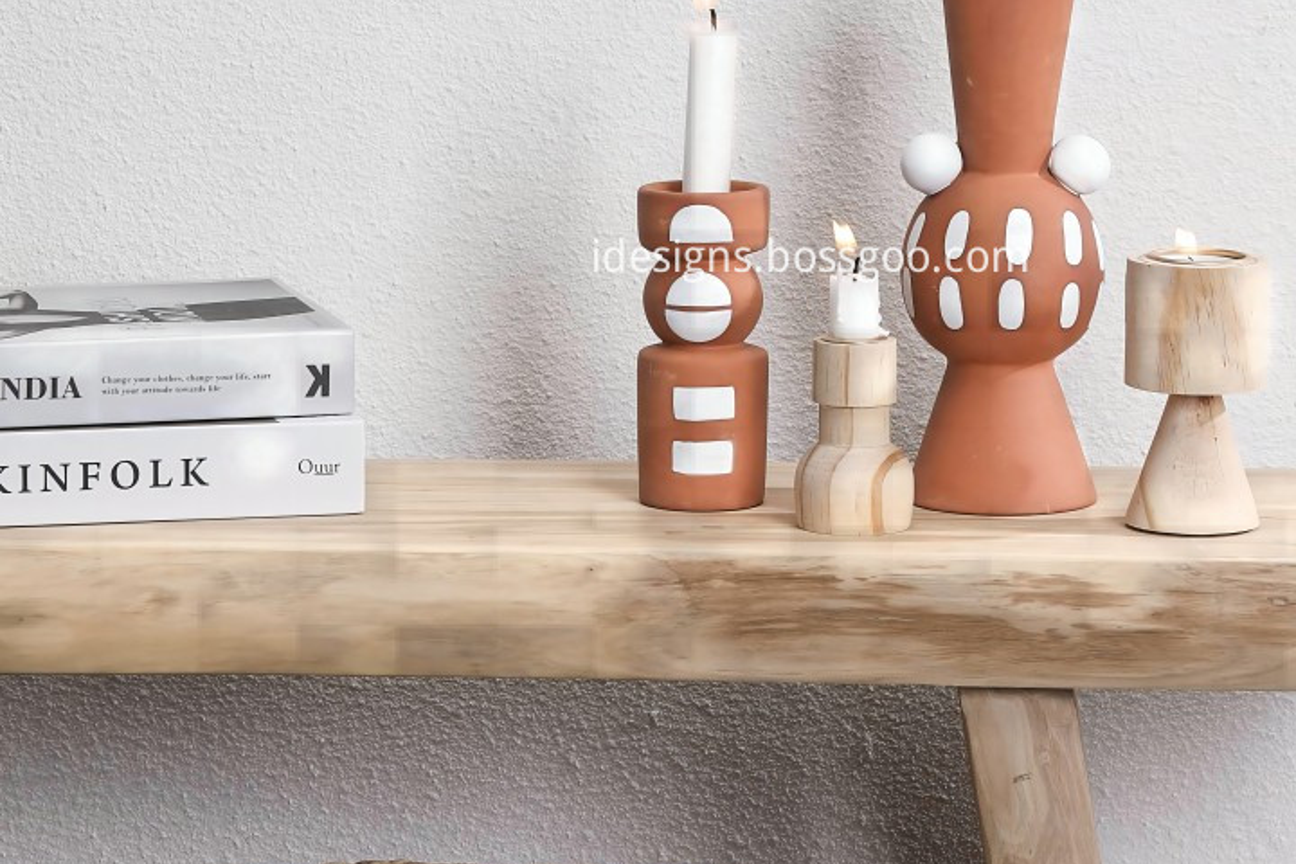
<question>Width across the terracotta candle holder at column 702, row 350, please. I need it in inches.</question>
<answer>2 in</answer>
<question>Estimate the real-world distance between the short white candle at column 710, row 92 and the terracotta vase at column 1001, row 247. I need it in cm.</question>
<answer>15 cm</answer>
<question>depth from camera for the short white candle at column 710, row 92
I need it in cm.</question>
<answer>165 cm</answer>
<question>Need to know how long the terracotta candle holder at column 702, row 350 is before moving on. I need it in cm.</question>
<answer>15 cm</answer>
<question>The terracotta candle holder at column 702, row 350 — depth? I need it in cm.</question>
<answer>164 cm</answer>
